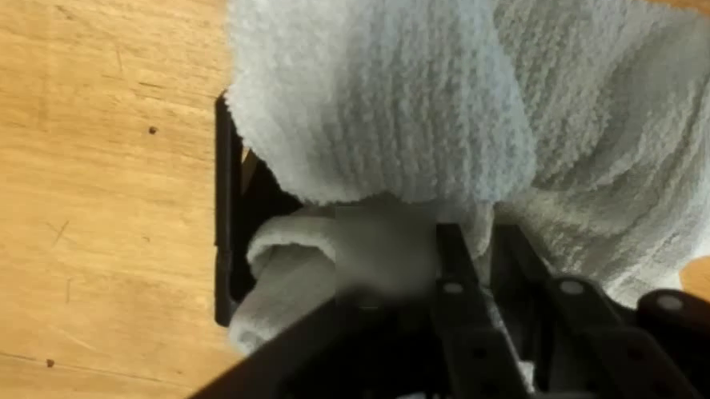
Please report the distance between the lens and pixel 630,284.
[1] 6.9 in
[2] 4.5 in
[3] 16.2 in
[4] 10.6 in
-> 1
Find the distance between the towel @ 380,53 and the camera.
[1] 9.3 in
[2] 5.7 in
-> 2
For this photo, is pixel 454,20 or pixel 9,177 closer to the camera?
[1] pixel 9,177
[2] pixel 454,20
-> 2
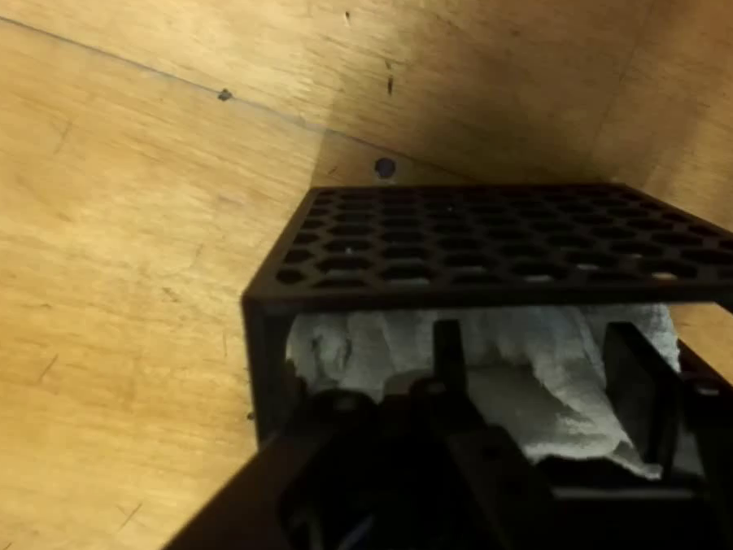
Please report the distance between the lens and the black box @ 538,294.
[1] 2.3 in
[2] 5.0 in
-> 2
Find the distance between pixel 242,441 and the camera.
[1] 11.6 in
[2] 18.9 in
-> 1
For this photo, is pixel 682,227 or pixel 712,142 closer to the camera?
[1] pixel 682,227
[2] pixel 712,142
-> 1
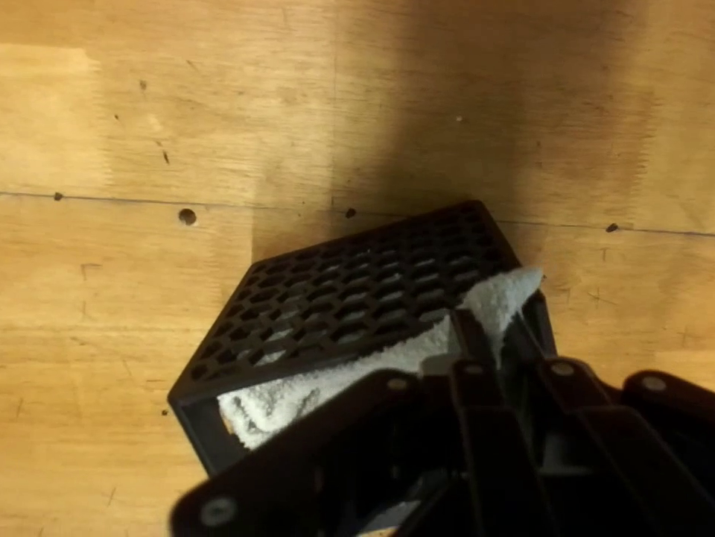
Please report the distance between the lens and the white towel @ 323,381.
[1] 7.2 in
[2] 15.2 in
[3] 1.6 in
[4] 3.4 in
-> 1
Find the distance between pixel 240,91 and the camera.
[1] 3.7 in
[2] 7.7 in
[3] 5.4 in
[4] 11.1 in
-> 4
For this photo, is pixel 234,227 or pixel 402,308 closer to the camera?
[1] pixel 234,227
[2] pixel 402,308
-> 2
